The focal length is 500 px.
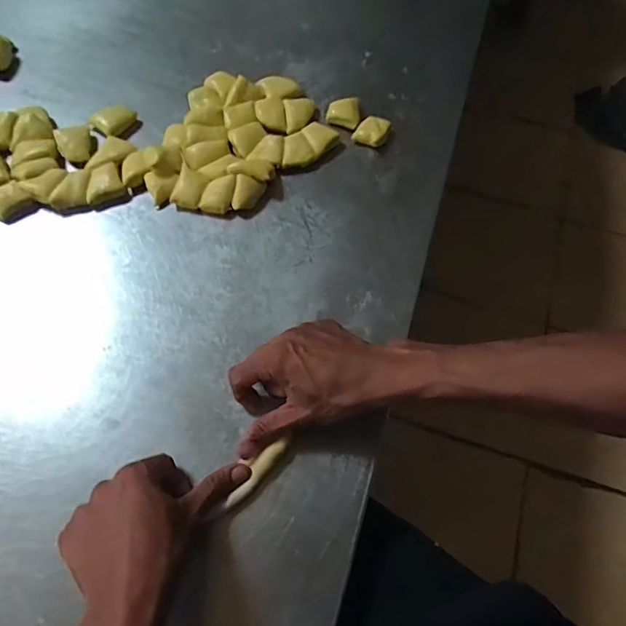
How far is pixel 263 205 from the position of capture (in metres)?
0.552

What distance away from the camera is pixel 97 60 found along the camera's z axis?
2.156 ft

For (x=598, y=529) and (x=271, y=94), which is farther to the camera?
(x=598, y=529)

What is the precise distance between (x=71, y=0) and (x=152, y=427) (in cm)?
63.7

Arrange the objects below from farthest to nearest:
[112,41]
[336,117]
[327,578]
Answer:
[112,41], [336,117], [327,578]

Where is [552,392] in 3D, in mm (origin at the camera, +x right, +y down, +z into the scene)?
(155, 51, 322)

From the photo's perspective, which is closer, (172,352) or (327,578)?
(327,578)

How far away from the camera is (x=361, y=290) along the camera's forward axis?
50.9cm

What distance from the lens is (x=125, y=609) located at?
30.1 centimetres

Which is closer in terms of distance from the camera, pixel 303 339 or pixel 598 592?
pixel 303 339

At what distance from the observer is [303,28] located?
0.674 m

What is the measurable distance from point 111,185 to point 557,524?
3.923 ft

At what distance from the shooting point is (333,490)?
0.423 metres

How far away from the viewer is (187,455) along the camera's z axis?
0.441 meters

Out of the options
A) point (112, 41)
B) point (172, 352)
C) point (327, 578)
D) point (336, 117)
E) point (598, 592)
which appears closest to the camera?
point (327, 578)

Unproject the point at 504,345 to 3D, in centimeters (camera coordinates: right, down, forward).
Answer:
(13.7, 2.3, 35.7)

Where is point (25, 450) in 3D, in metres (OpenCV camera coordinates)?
(-0.249, 0.119, 0.433)

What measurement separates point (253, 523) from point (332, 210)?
327 mm

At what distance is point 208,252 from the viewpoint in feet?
1.732

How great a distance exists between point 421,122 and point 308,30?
21.1 cm

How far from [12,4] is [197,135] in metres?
0.386

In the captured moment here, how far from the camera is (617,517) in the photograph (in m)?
1.178

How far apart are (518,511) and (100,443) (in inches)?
43.38
